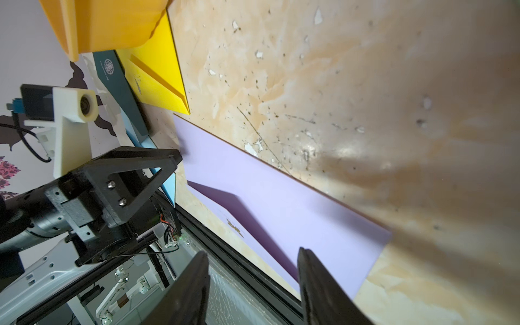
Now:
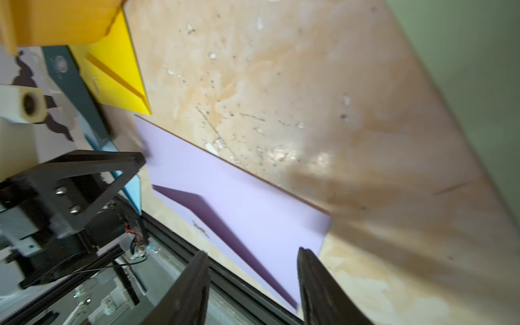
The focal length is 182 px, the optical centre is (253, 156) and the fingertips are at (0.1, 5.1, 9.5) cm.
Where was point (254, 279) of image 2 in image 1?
[286, 282]
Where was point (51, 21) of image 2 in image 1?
[106, 28]
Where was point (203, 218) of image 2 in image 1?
[238, 218]
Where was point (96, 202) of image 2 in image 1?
[139, 196]
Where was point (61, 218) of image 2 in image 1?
[111, 210]
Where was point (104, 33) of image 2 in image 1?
[148, 36]
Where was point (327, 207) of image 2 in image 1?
[387, 222]
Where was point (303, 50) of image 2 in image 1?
[372, 45]
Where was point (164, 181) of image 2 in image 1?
[199, 178]
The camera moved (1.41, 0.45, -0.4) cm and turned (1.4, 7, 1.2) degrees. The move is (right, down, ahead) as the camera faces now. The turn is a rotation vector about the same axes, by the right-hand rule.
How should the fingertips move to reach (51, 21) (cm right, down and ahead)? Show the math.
In image 1: (106, 28)
Lens distortion: small
Corrected for the turn = (106, 28) rotated by (-1.4, -7, -1.2) degrees = (65, 24)
Parallax in x = 65 - 51 = 14 px
Pixels from centre = 65 - 253 = -188 px
Depth = (focal length · move right - pixels from centre · move ahead) / parallax = (182 · 1.41 - (-188) · (-0.4)) / 14 = (256.62 - 75.2) / 14 = 181.42 / 14 = 13.0 cm
Right of the camera ≈ -14.5 cm
Down from the camera ≈ -9.0 cm
Offset = (right, down, depth) - fingertips = (-14.5, -9.0, 13.0) - (0.1, 5.1, 9.5) = (-14.6, -14.1, 3.5) cm
Between the fingers? no
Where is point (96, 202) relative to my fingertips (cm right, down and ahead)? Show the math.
In image 1: (139, 196)
Lens distortion: small
Corrected for the turn = (139, 196) rotated by (-1.4, -7, -1.2) degrees = (105, 207)
Parallax in x = 105 - 96 = 9 px, too small to triangulate
Depth ≈ 19.0 cm
Right of the camera ≈ -16.4 cm
Down from the camera ≈ 4.5 cm
Offset = (right, down, depth) - fingertips = (-16.4, 4.5, 19.0) - (0.1, 5.1, 9.5) = (-16.5, -0.6, 9.5) cm
Between the fingers? no
